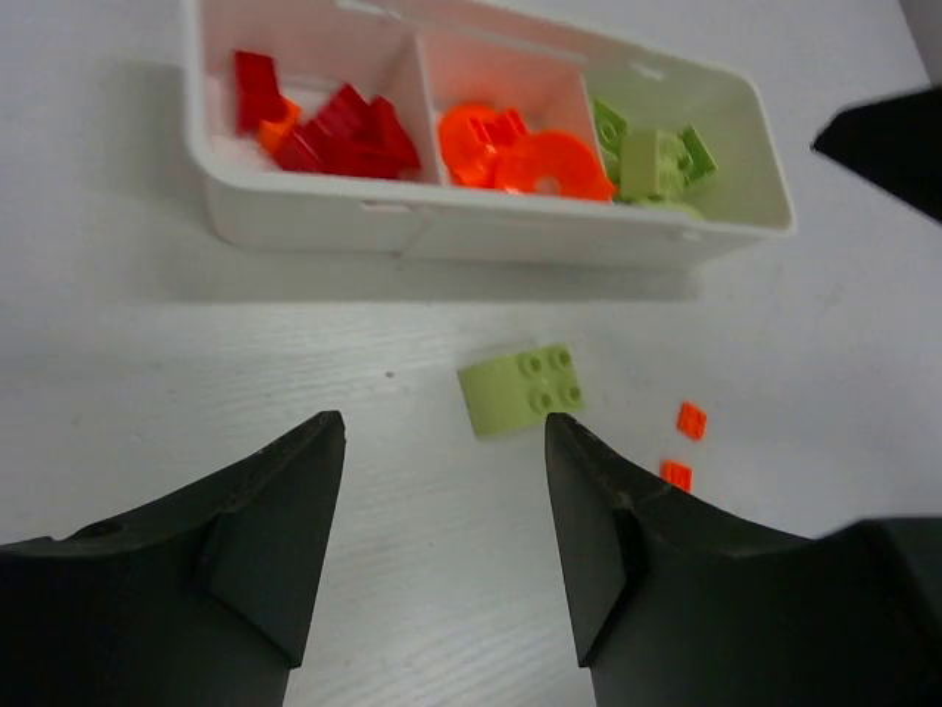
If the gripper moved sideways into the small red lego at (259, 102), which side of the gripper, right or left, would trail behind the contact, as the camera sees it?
right
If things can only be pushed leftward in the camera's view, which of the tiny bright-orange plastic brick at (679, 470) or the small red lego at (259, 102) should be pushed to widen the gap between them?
the small red lego
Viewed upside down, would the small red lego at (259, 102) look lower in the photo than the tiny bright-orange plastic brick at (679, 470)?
yes
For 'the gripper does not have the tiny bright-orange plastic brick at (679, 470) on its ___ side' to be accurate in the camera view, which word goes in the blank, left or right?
left
